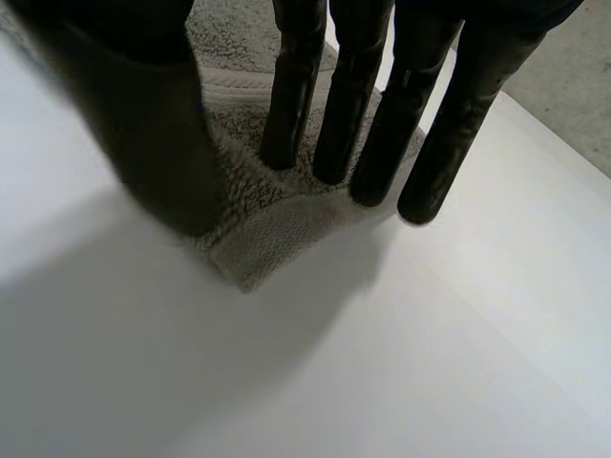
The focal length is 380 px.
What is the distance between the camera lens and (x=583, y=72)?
548 millimetres

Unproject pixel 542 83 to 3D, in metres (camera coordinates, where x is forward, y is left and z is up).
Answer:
(0.578, -0.374, 0.221)

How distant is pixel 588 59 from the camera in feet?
1.77

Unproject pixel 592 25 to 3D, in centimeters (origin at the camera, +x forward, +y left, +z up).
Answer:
(52.2, -40.6, 28.1)

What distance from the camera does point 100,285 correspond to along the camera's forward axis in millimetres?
130

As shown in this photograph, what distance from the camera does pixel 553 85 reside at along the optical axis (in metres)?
0.57

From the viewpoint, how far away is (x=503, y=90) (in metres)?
0.61

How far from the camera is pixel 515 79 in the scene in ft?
1.95

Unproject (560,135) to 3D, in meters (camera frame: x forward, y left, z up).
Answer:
(0.593, -0.412, 0.145)

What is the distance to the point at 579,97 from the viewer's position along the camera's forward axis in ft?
1.85

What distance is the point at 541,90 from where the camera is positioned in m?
0.58

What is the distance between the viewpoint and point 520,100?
0.60 metres
